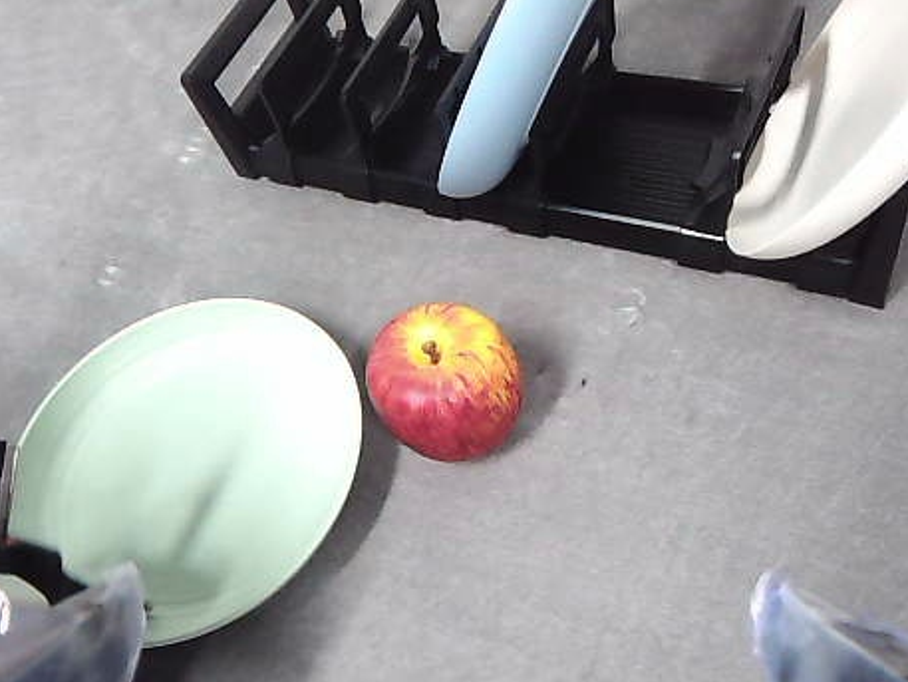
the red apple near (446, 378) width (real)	7.1 cm
